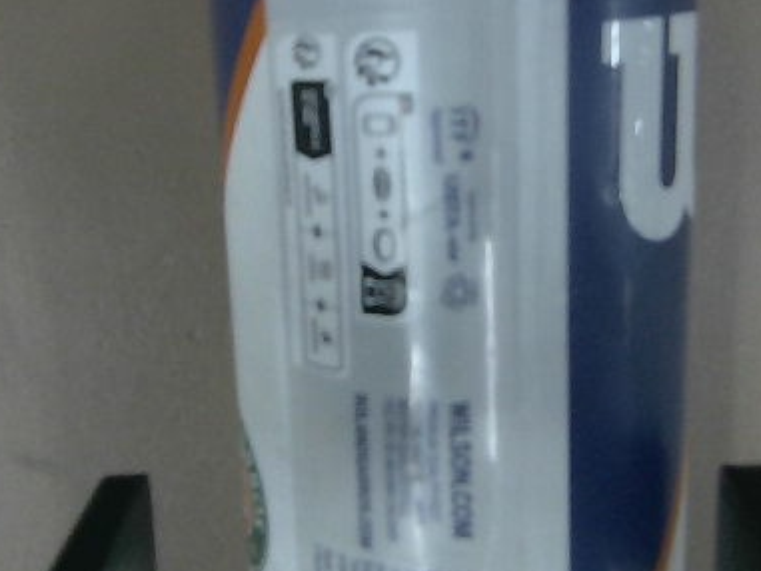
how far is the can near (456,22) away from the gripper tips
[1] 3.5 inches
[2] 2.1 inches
1
